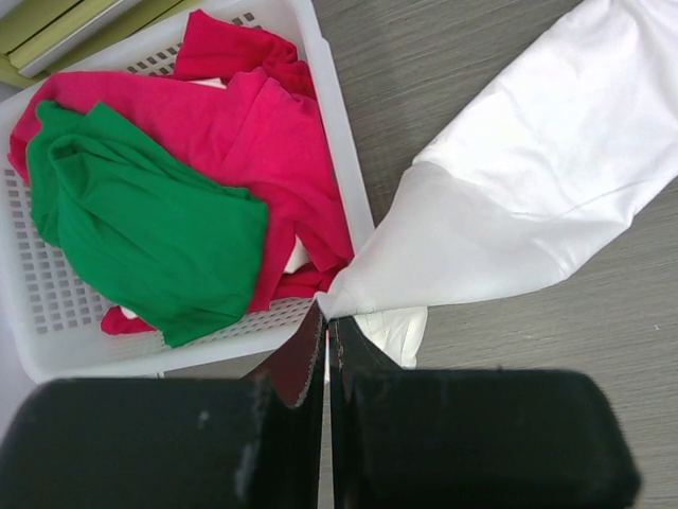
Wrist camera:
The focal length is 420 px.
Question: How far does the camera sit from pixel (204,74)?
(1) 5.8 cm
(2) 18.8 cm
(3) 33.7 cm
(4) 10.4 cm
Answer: 3

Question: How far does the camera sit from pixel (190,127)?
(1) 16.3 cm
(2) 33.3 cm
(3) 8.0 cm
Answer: 2

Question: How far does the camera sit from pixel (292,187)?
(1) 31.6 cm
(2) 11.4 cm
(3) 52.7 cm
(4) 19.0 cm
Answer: 1

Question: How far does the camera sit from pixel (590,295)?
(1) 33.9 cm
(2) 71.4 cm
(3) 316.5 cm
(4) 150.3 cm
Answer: 1

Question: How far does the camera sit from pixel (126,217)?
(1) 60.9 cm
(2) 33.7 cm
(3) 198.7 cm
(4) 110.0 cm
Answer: 2

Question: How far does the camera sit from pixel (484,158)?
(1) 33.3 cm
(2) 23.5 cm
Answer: 1

